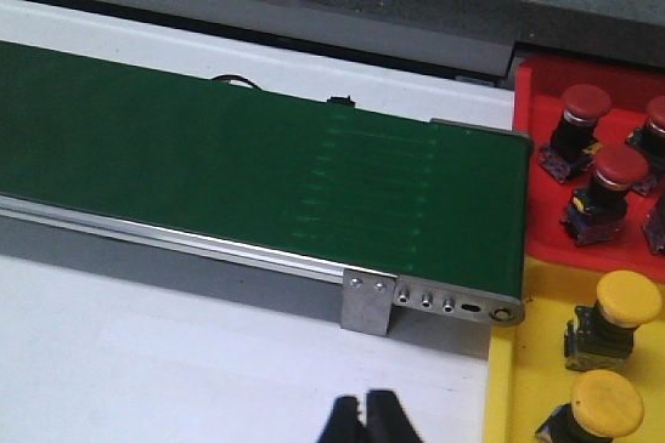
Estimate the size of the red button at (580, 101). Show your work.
Real size ≈ 3.5 cm
Edges: (564, 101), (610, 101)
Size in the image = 610 - 564 = 46 px
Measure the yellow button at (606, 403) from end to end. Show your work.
Real size ≈ 3.7 cm
Edges: (571, 403), (642, 403)
Size in the image = 642 - 571 = 71 px
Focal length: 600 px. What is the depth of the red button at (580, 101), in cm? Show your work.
Distance = focal length · real size / size in the image = 600 · 3.5 / 46 = 45.7 cm
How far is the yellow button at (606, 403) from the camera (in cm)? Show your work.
Distance = focal length · real size / size in the image = 600 · 3.7 / 71 = 31.3 cm
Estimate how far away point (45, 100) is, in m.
0.442
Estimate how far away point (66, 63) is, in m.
0.467
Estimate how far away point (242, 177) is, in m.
0.408
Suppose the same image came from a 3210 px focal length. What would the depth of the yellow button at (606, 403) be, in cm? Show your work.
Distance = focal length · real size / size in the image = 3210 · 3.7 / 71 = 167.3 cm
